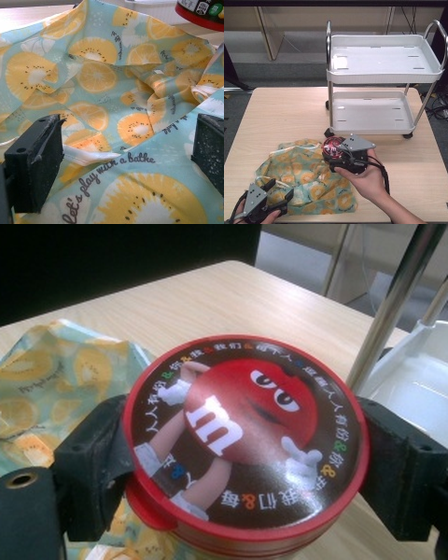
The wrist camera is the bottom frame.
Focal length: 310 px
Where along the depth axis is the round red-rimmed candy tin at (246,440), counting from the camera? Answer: Roughly 7.7 centimeters from the viewpoint.
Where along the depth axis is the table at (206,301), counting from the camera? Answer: Roughly 47.4 centimeters from the viewpoint.
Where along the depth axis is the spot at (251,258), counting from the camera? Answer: Roughly 131.0 centimeters from the viewpoint.
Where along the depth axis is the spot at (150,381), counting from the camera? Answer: Roughly 8.8 centimeters from the viewpoint.
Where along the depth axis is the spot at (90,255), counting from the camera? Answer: Roughly 90.8 centimeters from the viewpoint.
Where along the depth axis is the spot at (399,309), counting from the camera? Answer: Roughly 17.3 centimeters from the viewpoint.
